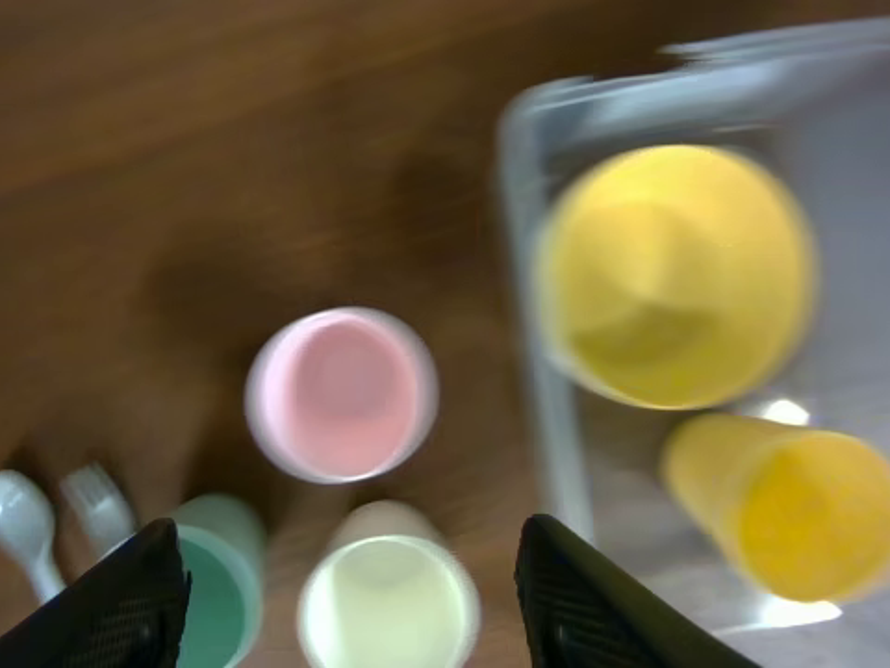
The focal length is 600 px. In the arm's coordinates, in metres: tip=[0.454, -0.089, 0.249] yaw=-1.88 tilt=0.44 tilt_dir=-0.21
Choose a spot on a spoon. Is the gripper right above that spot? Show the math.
Spoon: at (19, 516)
Spot straight below the gripper: (375, 390)
Gap right in the image ≈ -0.211 m
Gap up in the image ≈ -0.079 m
Image right, in the arm's axes = (cos(yaw), sin(yaw)) = (cos(-1.88), sin(-1.88)) = (-0.304, -0.953)
Image up, in the arm's axes = (-sin(yaw), cos(yaw)) = (0.953, -0.304)
Move = gap right * image right + gap up * image up = -0.211 * (-0.304, -0.953) + (-0.079) * (0.953, -0.304) = (-0.011, 0.225) m
Target = tip + move = (0.454, -0.089) + (-0.011, 0.225) = (0.443, 0.136) m
Distance to move = sqrt((-0.011)^2 + 0.225^2) = 0.225 m
Lined up (within 0.02 m)? 0.225 >= 0.02, so no
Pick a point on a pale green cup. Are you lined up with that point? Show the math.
Pale green cup: at (221, 531)
Spot straight below the gripper: (375, 390)
Gap right in the image ≈ -0.072 m
Gap up in the image ≈ -0.062 m
Image right, in the arm's axes = (cos(yaw), sin(yaw)) = (cos(-1.88), sin(-1.88)) = (-0.304, -0.953)
Image up, in the arm's axes = (-sin(yaw), cos(yaw)) = (0.953, -0.304)
Move = gap right * image right + gap up * image up = -0.072 * (-0.304, -0.953) + (-0.062) * (0.953, -0.304) = (-0.037, 0.087) m
Target = tip + move = (0.454, -0.089) + (-0.037, 0.087) = (0.417, -0.002) m
Distance to move = sqrt((-0.037)^2 + 0.087^2) = 0.095 m
Lined up (within 0.02 m)? 0.095 >= 0.02, so no
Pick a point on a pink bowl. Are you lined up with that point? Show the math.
Pink bowl: at (342, 392)
Spot straight below the gripper: (375, 390)
Gap right in the image ≈ -0.019 m
Gap up in the image ≈ -0.002 m
Image right, in the arm's axes = (cos(yaw), sin(yaw)) = (cos(-1.88), sin(-1.88)) = (-0.304, -0.953)
Image up, in the arm's axes = (-sin(yaw), cos(yaw)) = (0.953, -0.304)
Move = gap right * image right + gap up * image up = -0.019 * (-0.304, -0.953) + (-0.002) * (0.953, -0.304) = (0.004, 0.019) m
Target = tip + move = (0.454, -0.089) + (0.004, 0.019) = (0.458, -0.070) m
Distance to move = sqrt(0.004^2 + 0.019^2) = 0.019 m
Lined up (within 0.02 m)? 0.019 < 0.02, so yes
